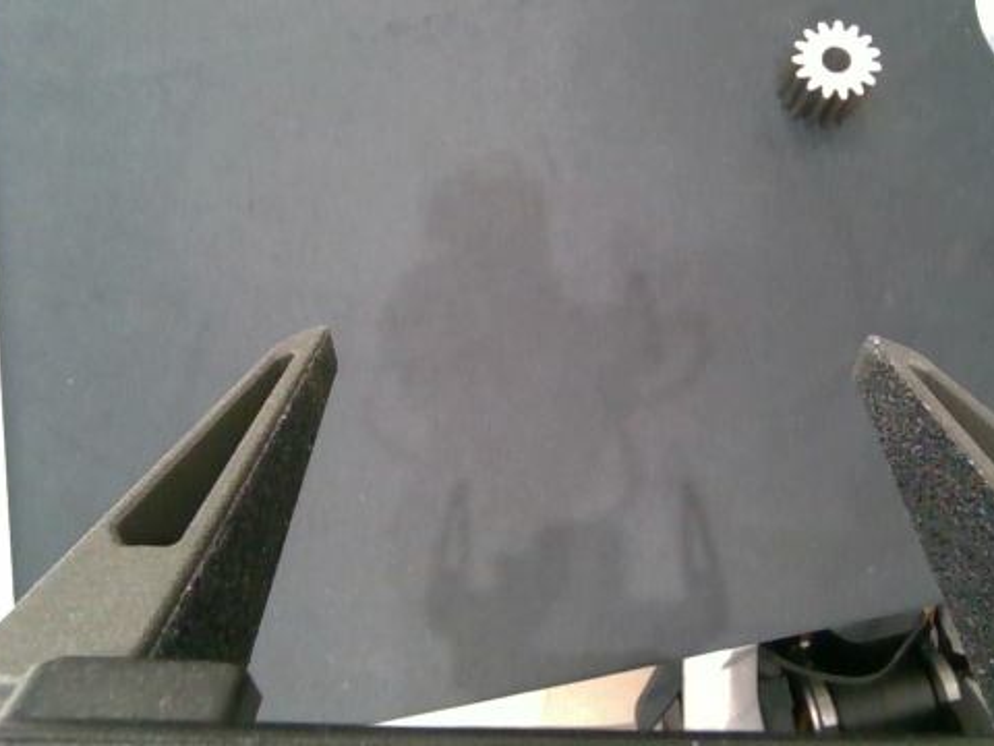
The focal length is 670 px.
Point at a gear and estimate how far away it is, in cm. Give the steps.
Pixel: (833, 69)
Edges: (794, 57), (864, 87)
Size in the image = √((864 − 794)² + (87 − 57)²) = 76 px
Physical size ≈ 3.7 cm
Distance from the camera = focal length × physical size ÷ size in the image = 670 × 3.7 ÷ 76 = 32.6 cm
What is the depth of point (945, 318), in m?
0.331
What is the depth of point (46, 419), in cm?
32.9
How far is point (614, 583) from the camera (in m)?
0.311
